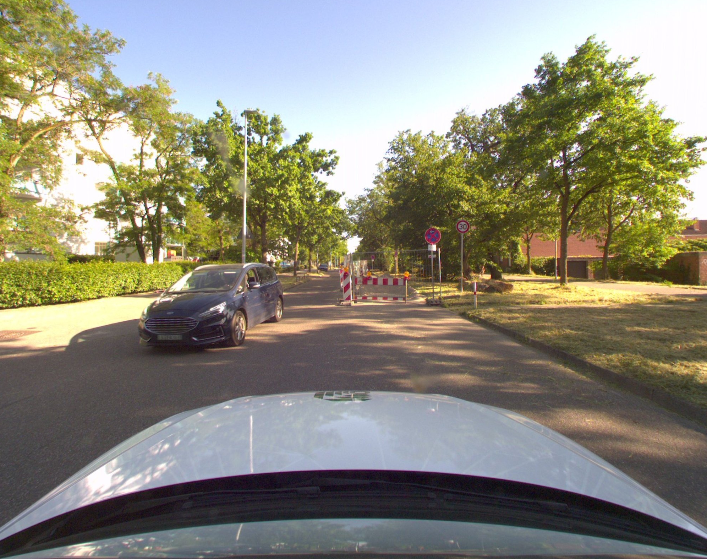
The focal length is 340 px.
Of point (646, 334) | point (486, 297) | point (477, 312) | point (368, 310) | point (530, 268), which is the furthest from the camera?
point (530, 268)

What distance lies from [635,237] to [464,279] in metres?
16.6

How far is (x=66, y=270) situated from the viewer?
12.3 meters

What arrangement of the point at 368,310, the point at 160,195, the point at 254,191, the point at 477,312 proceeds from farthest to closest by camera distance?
the point at 160,195, the point at 254,191, the point at 368,310, the point at 477,312

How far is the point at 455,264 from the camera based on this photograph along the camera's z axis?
25.2 metres

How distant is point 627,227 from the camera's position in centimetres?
2572

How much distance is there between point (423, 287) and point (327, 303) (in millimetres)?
7216

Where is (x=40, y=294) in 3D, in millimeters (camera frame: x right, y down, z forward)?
(-11036, 508, 11623)

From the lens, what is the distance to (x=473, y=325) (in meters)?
8.77

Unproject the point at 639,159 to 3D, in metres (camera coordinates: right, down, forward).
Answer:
(11.20, -4.69, 13.87)

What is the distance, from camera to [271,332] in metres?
7.94

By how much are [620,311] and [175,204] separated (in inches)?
986

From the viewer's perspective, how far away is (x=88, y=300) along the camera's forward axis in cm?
1350

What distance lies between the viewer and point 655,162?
13365mm

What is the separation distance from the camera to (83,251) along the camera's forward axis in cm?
3093

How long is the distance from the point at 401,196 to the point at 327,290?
27.8 ft

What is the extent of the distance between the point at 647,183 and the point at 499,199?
6.20 metres

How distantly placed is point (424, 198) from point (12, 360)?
1967 cm

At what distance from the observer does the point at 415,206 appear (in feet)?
73.3

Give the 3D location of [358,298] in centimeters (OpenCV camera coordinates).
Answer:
(16, 82, 1506)

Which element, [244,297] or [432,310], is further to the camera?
[432,310]

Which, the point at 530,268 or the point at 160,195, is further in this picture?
the point at 530,268
